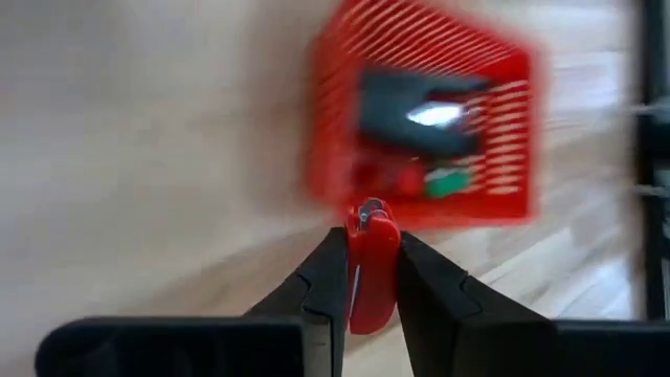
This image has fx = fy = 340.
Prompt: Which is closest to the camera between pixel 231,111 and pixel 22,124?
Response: pixel 22,124

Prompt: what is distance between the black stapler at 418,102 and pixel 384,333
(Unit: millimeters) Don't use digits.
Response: one hundred fifty-seven millimetres

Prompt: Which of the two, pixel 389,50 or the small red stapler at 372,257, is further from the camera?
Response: pixel 389,50

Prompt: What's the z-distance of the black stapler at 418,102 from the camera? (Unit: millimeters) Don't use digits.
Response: two hundred ten millimetres

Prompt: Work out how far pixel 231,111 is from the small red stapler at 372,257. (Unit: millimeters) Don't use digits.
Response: one hundred fourteen millimetres

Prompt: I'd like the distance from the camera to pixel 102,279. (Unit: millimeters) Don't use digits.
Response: one hundred forty-four millimetres

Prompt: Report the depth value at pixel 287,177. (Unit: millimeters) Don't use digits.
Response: one hundred eighty-six millimetres

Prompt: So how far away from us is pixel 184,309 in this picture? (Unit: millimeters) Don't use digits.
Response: one hundred sixty-two millimetres

